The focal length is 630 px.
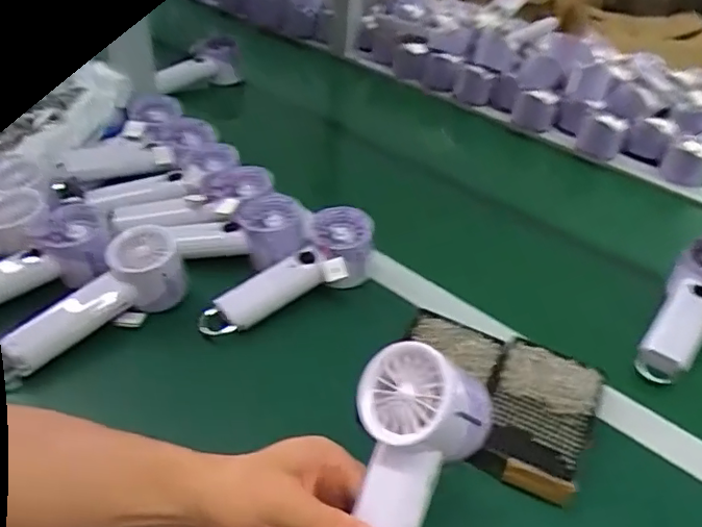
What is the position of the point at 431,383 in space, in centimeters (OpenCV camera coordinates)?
(4.8, 7.2, 37.7)

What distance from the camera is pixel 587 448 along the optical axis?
0.524 metres

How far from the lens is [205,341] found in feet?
1.973

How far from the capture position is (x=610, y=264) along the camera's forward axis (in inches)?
46.20

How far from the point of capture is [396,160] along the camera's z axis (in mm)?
1087

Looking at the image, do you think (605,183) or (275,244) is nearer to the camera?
(275,244)

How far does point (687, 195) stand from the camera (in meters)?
0.926

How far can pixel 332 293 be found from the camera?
65.9 cm

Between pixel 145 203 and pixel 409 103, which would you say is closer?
pixel 145 203

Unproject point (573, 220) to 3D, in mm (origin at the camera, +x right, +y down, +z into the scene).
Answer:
(403, -78, 1145)

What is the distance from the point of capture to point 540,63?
100.0cm

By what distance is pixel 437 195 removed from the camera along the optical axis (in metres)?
1.145

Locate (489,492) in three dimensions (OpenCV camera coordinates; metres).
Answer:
(0.107, 0.178, 0.492)

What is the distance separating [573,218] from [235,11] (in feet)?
2.516

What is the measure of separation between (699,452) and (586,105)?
558 mm

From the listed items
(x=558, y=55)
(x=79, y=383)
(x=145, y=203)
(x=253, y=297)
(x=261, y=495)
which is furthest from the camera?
(x=558, y=55)

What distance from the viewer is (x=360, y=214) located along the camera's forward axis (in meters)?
0.660

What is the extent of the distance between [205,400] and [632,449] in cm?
37.7

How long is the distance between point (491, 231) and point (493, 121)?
0.766 feet

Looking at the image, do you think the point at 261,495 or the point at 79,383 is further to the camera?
the point at 79,383

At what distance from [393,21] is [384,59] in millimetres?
76

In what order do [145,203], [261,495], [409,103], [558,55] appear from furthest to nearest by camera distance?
[409,103], [558,55], [145,203], [261,495]

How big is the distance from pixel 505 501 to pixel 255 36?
1.014 m
